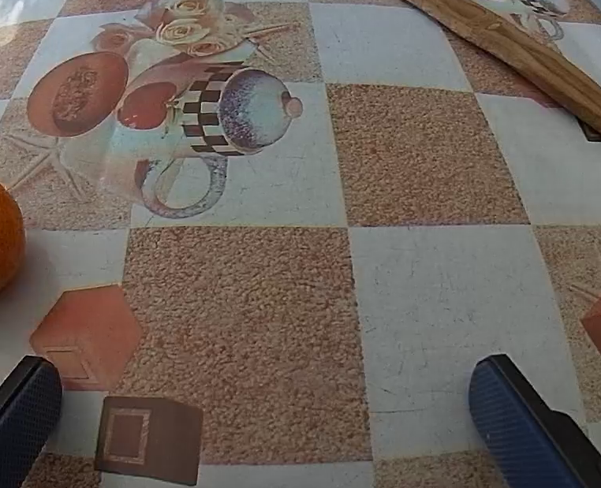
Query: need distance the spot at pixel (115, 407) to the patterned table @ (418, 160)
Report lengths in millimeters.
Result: 119 mm
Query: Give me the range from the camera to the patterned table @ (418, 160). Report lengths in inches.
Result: 6.2 in
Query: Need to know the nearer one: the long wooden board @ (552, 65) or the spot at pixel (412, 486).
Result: the spot at pixel (412, 486)
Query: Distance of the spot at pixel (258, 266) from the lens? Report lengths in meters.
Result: 0.132 m
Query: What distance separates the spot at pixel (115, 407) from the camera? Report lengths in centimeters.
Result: 10.7 cm
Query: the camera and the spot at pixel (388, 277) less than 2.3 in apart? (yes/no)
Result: no
